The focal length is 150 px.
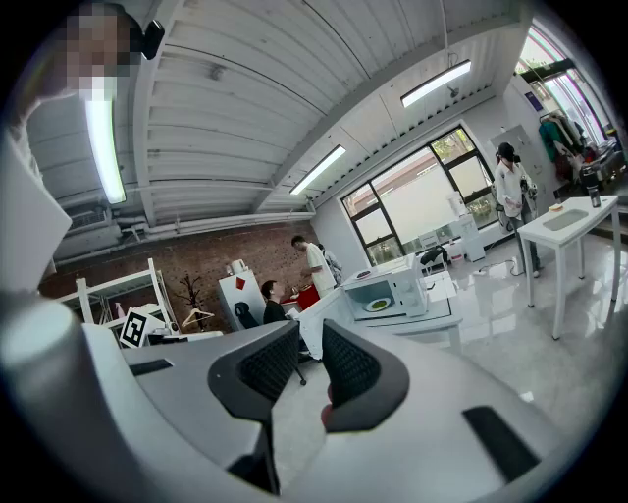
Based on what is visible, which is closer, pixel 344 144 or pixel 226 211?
pixel 344 144

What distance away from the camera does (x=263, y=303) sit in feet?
7.046

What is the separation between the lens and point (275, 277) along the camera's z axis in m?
3.147

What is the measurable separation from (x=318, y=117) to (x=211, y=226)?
2.431 m

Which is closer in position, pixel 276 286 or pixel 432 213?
pixel 276 286

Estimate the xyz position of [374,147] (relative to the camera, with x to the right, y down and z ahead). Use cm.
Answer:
(129.9, -225.0, 272.5)

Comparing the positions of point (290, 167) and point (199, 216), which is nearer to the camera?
point (290, 167)

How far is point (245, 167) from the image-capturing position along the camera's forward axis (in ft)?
6.481

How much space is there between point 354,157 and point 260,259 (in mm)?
3033

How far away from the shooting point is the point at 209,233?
2485 millimetres

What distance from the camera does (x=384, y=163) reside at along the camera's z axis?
2.993m

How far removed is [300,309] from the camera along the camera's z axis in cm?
256.2

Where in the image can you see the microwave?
(390, 292)

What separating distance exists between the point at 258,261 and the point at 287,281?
0.806 metres

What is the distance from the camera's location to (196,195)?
1.947m

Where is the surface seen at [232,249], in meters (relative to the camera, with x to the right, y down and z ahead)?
(-1.626, -0.042, 2.704)

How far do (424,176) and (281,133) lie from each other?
319.6 cm

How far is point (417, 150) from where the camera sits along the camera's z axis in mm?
2663
